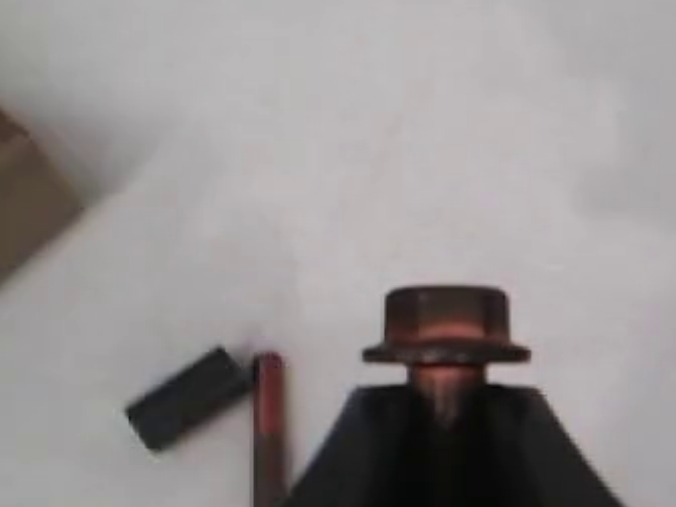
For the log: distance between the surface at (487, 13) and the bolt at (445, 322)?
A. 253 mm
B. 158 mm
A
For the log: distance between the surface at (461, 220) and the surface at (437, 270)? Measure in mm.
19 mm
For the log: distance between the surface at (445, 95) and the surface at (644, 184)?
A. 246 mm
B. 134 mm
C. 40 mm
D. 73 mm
D
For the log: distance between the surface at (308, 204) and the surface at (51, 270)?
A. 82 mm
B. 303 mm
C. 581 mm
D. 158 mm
A
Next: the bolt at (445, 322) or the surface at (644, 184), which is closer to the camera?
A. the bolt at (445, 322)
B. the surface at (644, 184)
A
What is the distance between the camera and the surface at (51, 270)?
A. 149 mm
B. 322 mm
B
